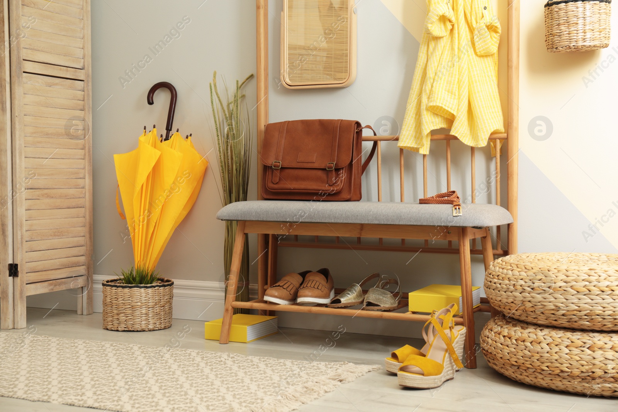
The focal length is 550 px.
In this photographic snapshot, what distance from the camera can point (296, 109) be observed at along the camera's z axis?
7.57ft

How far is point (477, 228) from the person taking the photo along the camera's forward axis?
69.1 inches

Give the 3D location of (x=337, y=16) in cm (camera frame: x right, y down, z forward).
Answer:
(11, -75, 219)

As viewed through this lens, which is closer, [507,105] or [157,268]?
[507,105]

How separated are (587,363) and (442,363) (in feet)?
1.17

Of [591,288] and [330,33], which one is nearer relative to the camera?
[591,288]

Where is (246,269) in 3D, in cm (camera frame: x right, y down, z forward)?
(-26, 26, 229)

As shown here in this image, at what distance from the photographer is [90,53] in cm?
260

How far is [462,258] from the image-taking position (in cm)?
169

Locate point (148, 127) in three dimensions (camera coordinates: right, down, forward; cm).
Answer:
(-75, -37, 259)

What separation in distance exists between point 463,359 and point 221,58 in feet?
5.22

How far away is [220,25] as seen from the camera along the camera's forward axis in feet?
8.00

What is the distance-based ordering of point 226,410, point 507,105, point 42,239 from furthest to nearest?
point 42,239, point 507,105, point 226,410

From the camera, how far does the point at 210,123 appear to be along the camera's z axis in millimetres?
2467

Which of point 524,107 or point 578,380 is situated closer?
point 578,380

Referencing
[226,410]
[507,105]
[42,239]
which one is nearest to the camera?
[226,410]

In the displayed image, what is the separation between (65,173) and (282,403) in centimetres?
164

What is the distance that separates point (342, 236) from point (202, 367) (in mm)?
771

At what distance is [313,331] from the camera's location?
222 centimetres

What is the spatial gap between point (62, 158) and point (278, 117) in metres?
0.98

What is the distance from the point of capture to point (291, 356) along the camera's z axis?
1808 mm

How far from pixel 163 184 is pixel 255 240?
0.45 m

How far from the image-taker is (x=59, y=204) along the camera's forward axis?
7.95 ft
